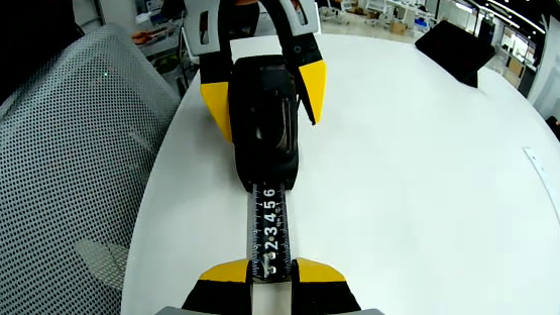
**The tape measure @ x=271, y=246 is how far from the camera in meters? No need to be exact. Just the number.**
0.12

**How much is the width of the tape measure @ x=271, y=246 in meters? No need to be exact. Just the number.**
0.02

